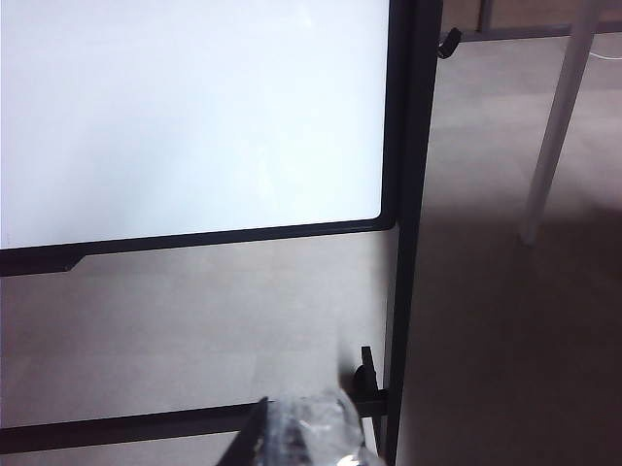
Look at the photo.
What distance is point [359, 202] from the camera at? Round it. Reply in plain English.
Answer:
18 inches, roughly.
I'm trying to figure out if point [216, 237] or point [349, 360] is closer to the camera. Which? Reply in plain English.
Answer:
Pretty sure it's point [216, 237].
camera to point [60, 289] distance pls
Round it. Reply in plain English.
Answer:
The camera is 57 inches from point [60, 289].
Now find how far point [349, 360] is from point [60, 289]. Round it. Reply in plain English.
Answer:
The distance is about 38 inches.
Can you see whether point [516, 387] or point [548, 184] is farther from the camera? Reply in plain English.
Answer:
It's point [548, 184].
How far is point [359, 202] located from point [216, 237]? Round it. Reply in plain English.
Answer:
Around 6 inches.
